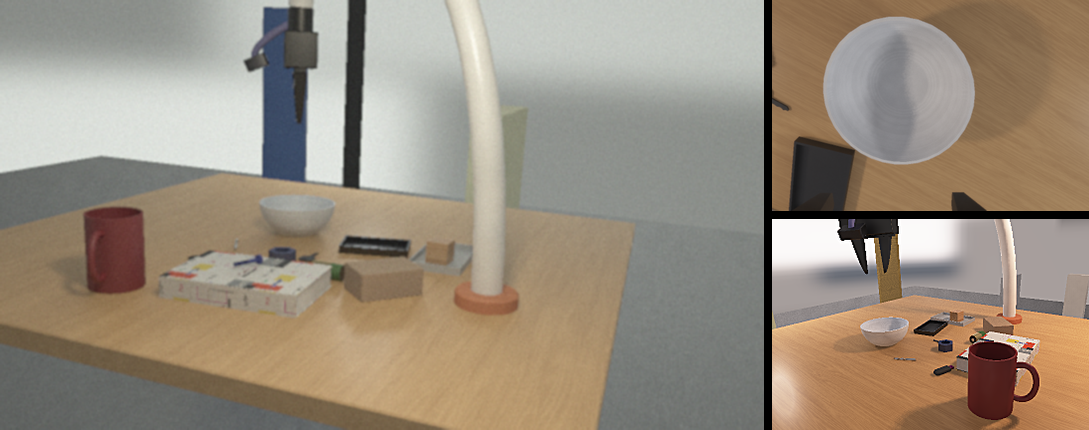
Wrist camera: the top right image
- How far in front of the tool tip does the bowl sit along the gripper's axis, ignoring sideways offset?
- 20.0cm
